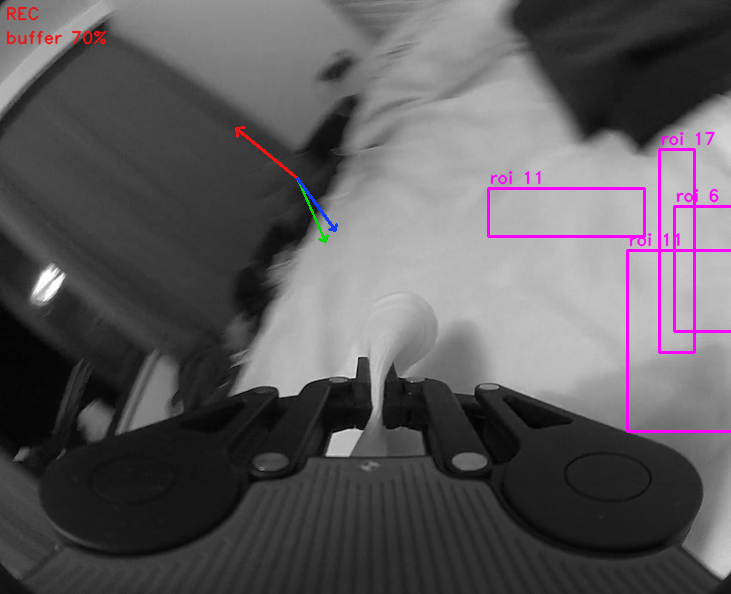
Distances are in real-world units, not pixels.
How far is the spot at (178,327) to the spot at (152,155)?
0.93 metres
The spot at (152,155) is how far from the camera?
1.44 metres
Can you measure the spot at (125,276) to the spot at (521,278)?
1.70 metres
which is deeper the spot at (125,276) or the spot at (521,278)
the spot at (125,276)
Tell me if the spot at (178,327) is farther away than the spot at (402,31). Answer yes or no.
yes
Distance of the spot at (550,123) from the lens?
0.27 metres
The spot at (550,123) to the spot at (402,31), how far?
0.77 metres
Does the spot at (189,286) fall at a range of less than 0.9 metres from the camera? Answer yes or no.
no
